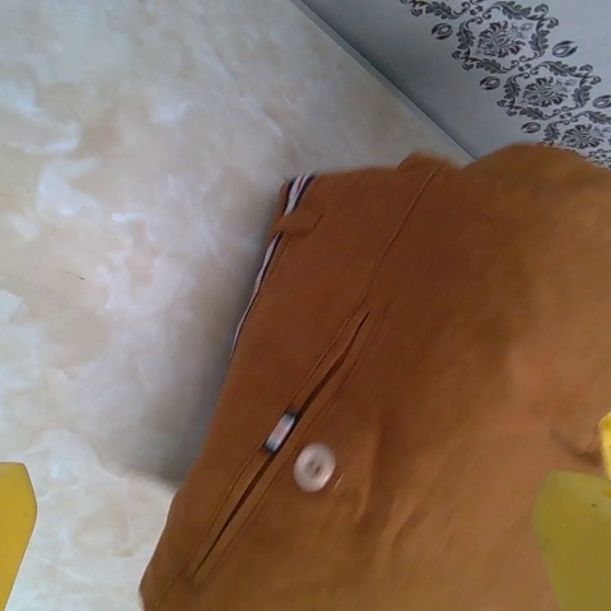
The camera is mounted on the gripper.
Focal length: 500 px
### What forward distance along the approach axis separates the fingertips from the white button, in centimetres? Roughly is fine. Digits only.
8

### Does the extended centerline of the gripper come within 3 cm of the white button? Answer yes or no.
no

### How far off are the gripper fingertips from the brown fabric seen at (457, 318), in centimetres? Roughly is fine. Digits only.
12

